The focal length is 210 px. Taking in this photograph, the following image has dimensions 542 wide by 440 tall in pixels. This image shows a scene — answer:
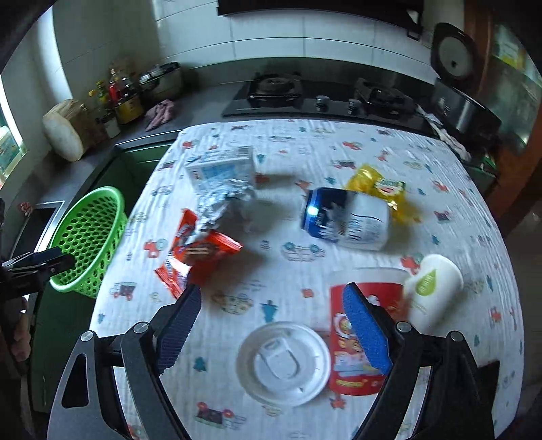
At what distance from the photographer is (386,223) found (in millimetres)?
211

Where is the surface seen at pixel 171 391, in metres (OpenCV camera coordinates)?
(-0.114, 0.187, 0.168)

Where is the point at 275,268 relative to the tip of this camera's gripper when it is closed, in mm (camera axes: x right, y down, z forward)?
(5, 10, 125)

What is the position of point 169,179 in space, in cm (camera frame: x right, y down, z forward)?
(-20.2, -10.1, 37.5)

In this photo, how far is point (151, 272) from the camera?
26.0cm

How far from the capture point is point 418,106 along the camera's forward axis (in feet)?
1.872

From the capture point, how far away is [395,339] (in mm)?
65

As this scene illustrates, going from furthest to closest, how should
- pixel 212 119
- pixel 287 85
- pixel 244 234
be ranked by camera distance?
pixel 287 85 > pixel 212 119 > pixel 244 234

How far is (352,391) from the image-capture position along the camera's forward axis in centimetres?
12.6

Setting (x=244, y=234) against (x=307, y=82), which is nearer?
(x=244, y=234)

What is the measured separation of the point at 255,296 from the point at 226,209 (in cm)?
11.0

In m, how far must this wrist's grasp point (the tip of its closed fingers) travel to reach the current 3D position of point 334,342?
0.088

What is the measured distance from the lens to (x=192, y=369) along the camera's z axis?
0.186 metres

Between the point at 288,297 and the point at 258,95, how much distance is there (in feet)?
2.241

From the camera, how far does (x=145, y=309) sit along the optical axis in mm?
229

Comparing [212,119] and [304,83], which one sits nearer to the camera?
[212,119]

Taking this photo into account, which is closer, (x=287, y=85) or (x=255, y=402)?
(x=255, y=402)

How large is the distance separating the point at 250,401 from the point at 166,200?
337 mm

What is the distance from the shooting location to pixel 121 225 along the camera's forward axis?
31.4 centimetres

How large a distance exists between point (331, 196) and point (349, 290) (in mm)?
158

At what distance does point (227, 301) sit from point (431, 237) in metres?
0.313

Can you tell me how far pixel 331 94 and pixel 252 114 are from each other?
1.127 ft

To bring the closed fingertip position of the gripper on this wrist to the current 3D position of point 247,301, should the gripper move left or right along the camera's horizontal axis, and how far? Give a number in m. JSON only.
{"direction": "left", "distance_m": 0.027}

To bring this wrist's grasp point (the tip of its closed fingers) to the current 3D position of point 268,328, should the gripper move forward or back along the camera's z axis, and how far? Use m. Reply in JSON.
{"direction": "forward", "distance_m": 0.075}

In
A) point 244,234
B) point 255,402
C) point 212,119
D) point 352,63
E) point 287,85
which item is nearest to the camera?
point 255,402

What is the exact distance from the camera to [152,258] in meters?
0.274

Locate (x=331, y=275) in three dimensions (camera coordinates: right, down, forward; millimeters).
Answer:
(75, 55, 242)
